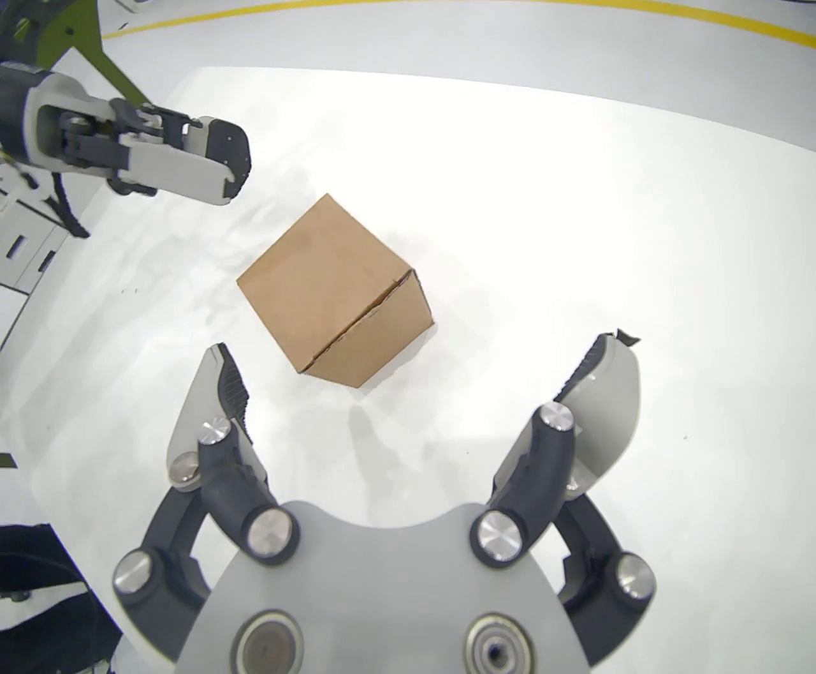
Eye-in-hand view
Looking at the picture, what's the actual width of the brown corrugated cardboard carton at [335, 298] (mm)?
Approximately 109 millimetres.
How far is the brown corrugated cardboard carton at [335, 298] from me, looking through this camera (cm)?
Approximately 17.2 centimetres.
